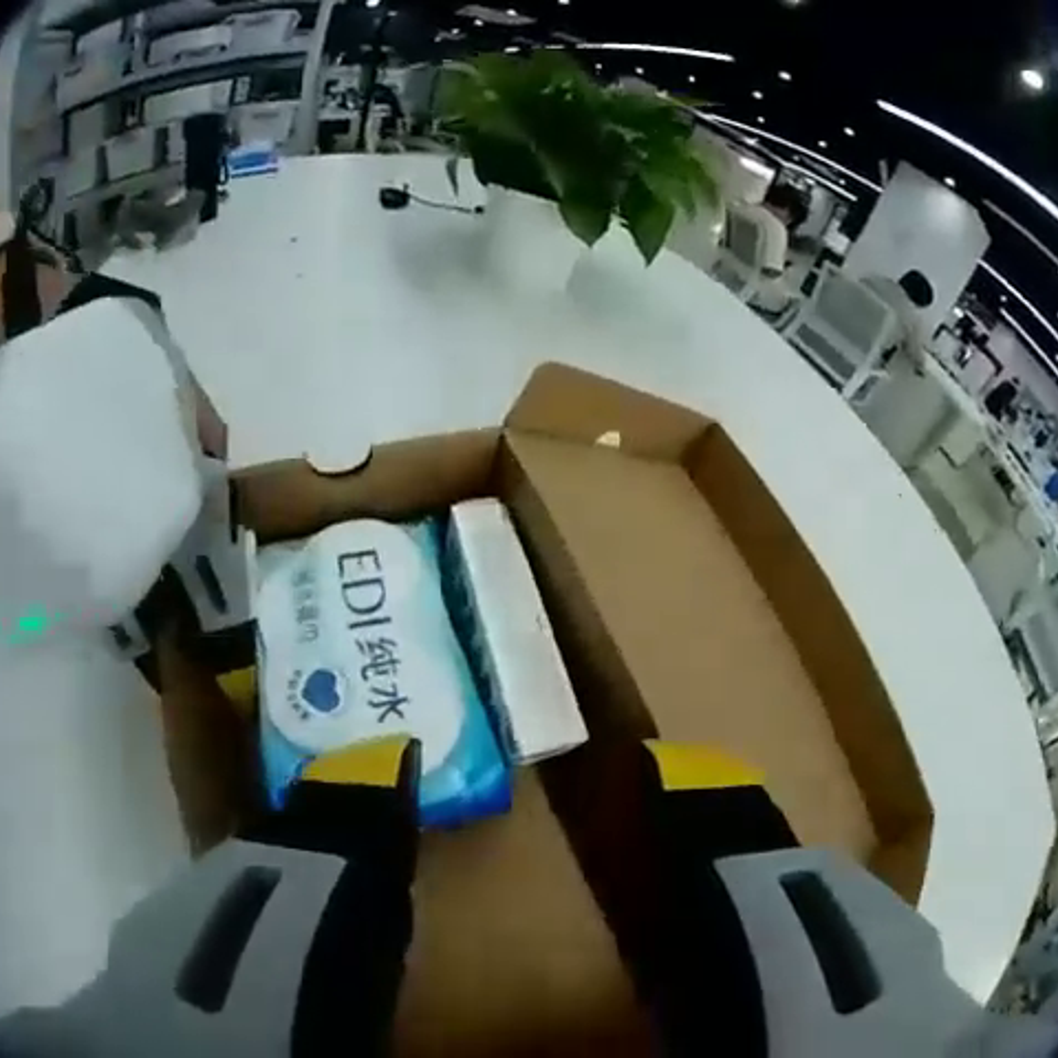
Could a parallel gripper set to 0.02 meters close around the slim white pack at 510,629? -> no
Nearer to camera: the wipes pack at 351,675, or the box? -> the wipes pack
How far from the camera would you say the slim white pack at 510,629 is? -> 0.179 meters
